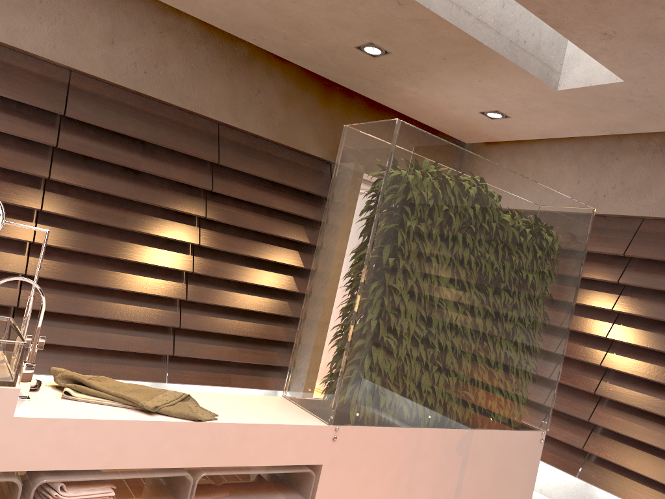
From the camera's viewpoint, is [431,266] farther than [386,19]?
No

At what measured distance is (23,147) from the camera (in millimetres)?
3285

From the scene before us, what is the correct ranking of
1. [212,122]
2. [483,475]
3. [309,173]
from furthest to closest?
[309,173] > [212,122] > [483,475]

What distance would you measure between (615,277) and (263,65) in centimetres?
284

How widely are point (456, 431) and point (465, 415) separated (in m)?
0.08

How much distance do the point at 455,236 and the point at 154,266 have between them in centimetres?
218

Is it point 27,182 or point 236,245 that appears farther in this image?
point 236,245

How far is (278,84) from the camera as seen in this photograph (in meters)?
4.17

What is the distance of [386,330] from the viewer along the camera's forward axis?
7.53ft

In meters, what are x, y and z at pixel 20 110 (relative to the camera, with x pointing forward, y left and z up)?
(3.26, 1.77, 0.79)

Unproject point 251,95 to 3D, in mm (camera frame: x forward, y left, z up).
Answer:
(4062, 570, 1083)

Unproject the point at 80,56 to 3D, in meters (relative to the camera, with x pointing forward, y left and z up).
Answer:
(3.41, 1.49, 1.14)

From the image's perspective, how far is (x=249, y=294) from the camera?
4.19 metres

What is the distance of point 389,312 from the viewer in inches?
90.4

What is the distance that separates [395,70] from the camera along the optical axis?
365cm

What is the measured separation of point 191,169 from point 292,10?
1276mm

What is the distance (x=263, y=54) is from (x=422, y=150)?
7.22ft

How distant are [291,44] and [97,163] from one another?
141cm

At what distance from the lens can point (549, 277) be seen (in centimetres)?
288

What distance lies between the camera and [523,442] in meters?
2.90

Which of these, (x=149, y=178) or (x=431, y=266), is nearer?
(x=431, y=266)

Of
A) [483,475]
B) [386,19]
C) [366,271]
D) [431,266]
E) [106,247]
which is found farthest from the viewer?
[106,247]

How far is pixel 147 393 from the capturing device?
1.94 m
